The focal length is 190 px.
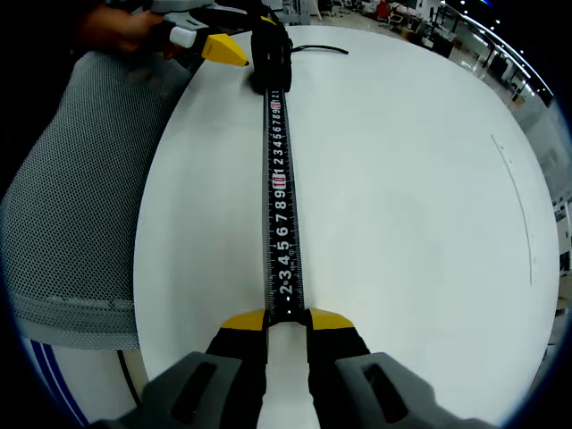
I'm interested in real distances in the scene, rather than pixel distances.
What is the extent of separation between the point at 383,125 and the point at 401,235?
0.127m

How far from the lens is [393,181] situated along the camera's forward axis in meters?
0.155

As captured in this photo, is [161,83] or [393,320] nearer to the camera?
[393,320]

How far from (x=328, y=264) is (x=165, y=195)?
0.170m

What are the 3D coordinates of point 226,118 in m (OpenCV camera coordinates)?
(-0.073, -0.120, 0.191)

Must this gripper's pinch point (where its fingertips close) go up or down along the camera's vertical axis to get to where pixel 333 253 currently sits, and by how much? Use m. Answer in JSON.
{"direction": "up", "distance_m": 0.036}

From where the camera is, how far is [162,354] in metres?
0.117

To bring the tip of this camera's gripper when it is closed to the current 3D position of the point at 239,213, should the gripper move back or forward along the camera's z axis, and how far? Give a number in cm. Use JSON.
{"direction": "forward", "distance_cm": 2.8}

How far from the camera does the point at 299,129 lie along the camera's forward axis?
0.178 metres

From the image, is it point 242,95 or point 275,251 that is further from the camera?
point 242,95

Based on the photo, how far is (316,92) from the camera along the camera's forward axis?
197 millimetres

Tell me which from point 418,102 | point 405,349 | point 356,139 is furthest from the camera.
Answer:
point 418,102

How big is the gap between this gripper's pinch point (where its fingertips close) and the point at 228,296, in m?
0.052

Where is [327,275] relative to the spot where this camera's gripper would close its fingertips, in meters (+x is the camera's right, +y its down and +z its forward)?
(0.025, -0.020, 0.010)

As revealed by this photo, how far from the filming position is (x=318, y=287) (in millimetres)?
134

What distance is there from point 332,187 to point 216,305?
137mm

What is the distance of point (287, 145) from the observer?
0.159 m

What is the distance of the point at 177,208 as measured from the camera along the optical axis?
0.159 metres

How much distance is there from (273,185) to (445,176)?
19.1cm

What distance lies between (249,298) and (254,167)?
4.42 inches

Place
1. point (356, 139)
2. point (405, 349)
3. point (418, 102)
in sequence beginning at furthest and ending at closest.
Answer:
point (418, 102) → point (356, 139) → point (405, 349)

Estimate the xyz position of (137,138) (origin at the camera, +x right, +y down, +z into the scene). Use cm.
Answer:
(-20.1, -10.7, 17.3)

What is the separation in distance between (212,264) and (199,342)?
0.238ft

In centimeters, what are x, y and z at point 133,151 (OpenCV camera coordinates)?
(-19.8, -8.8, 16.9)

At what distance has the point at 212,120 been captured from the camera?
0.631 feet

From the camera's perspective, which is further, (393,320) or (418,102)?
(418,102)

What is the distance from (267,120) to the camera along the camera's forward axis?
0.169 metres
